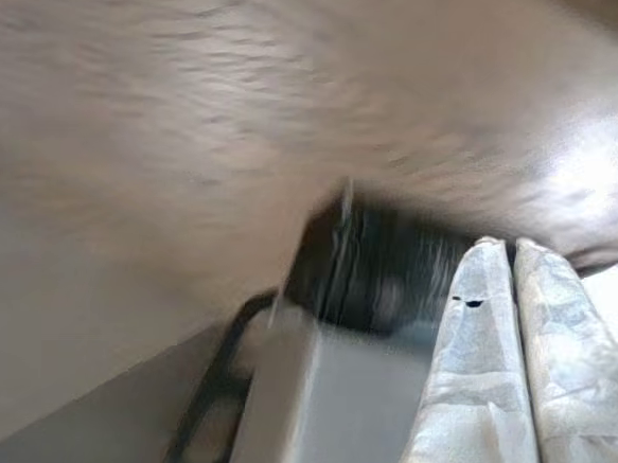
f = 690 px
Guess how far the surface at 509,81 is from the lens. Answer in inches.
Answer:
37.5 inches
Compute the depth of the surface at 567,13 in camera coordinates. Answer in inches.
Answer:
37.0 inches
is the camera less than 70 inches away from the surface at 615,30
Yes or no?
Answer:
yes
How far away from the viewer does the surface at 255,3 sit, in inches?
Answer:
39.6 inches
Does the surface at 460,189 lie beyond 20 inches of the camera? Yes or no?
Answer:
yes
